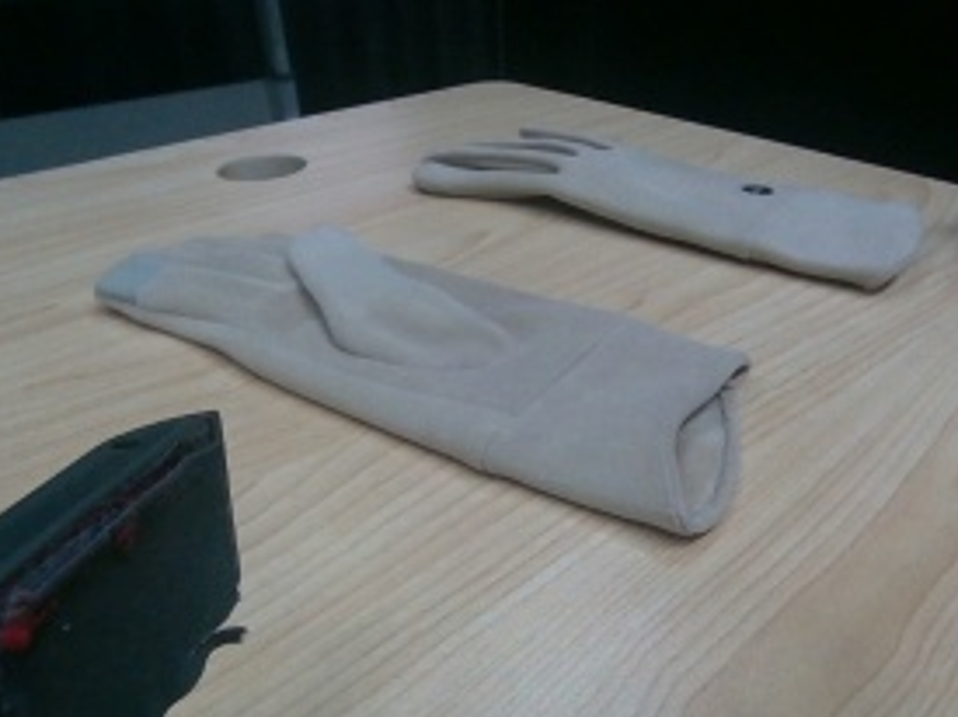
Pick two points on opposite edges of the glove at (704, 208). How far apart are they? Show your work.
True size: about 23.7 cm
Edges: (437, 153), (914, 252)
Apparent size = sqrt((914 - 437)^2 + (252 - 153)^2) = 487 px
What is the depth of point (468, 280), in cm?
30.5
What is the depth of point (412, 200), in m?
0.385
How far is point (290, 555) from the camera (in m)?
0.181
